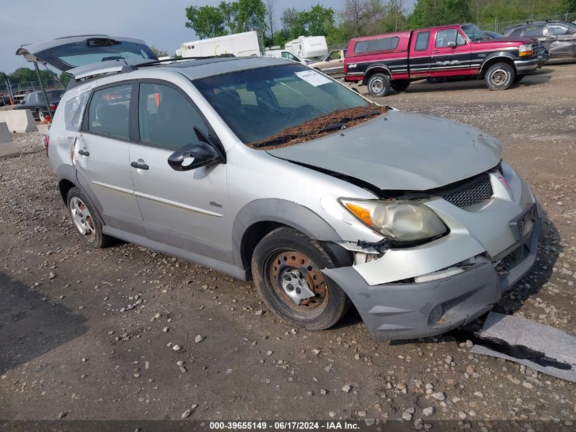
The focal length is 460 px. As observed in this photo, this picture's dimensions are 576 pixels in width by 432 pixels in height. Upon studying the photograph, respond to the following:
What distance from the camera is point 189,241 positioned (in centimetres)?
383

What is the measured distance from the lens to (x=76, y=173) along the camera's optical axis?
15.6ft

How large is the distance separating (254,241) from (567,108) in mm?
9333

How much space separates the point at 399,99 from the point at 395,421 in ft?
44.4

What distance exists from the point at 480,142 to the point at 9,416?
12.0ft

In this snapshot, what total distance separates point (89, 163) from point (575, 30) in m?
18.3

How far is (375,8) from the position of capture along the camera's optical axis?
5088 cm

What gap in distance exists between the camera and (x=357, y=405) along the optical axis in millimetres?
2576

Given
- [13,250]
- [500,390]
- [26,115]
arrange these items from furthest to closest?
1. [26,115]
2. [13,250]
3. [500,390]

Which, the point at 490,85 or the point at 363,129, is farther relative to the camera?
the point at 490,85

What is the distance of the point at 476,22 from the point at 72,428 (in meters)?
48.2

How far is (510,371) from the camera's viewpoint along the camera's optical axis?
2686mm

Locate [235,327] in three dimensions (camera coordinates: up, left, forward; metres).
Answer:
(-0.83, 0.39, 3.46)

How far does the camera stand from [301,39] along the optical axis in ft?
127

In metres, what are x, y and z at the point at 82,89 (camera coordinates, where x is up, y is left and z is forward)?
(1.33, 2.15, 4.85)

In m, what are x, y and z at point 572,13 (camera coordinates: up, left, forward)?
(13.71, -19.23, 31.31)

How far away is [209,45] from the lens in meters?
31.3

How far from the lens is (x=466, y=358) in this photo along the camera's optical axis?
111 inches

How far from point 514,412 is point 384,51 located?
14590 mm

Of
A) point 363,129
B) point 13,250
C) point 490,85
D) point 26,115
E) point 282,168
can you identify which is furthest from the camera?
point 26,115

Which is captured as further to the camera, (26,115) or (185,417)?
(26,115)

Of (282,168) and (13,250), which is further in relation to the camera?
(13,250)

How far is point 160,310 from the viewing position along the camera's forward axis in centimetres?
385
